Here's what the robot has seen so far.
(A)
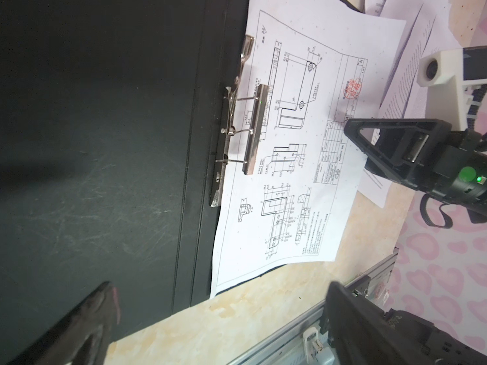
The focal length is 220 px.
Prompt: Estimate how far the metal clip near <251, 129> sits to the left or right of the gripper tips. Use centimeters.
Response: right by 2.8 centimeters

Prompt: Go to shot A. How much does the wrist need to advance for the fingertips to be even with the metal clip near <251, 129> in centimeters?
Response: approx. 10.8 centimeters

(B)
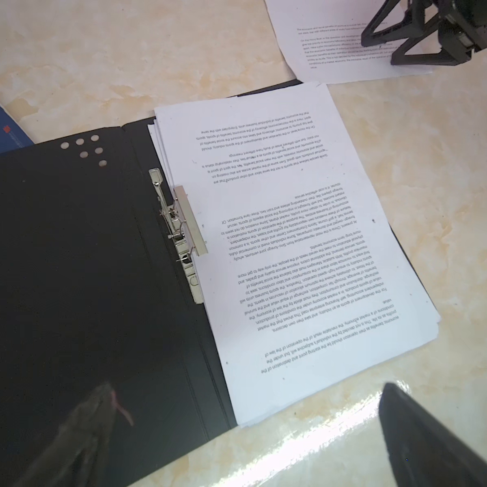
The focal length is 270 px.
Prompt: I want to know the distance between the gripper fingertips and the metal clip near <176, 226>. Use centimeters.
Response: approx. 20.5 centimeters

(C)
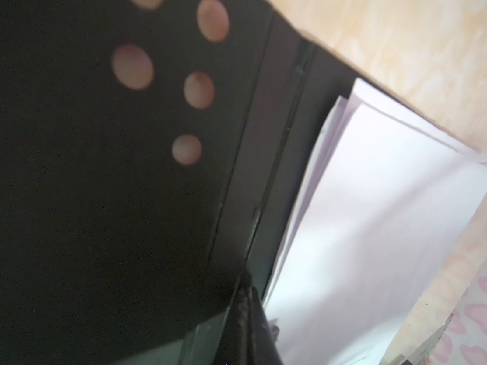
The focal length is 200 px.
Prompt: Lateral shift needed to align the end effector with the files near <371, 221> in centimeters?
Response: right by 7.0 centimeters

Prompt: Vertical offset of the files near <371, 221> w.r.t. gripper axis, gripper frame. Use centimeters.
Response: up by 1.9 centimeters

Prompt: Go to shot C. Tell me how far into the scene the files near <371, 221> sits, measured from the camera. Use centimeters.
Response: approx. 11.3 centimeters

